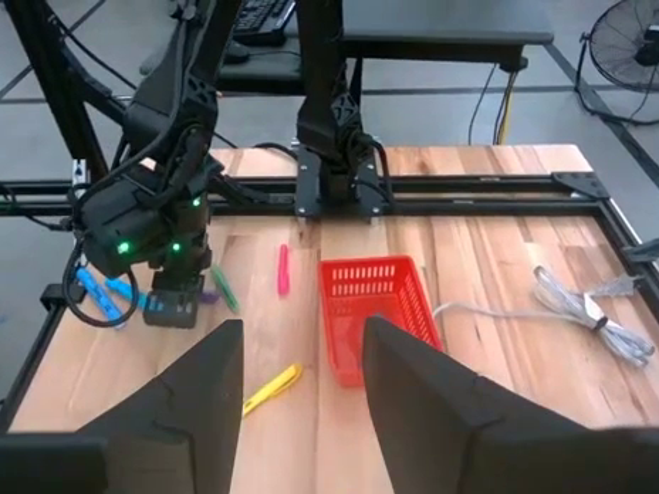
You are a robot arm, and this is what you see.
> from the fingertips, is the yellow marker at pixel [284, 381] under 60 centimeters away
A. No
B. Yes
B
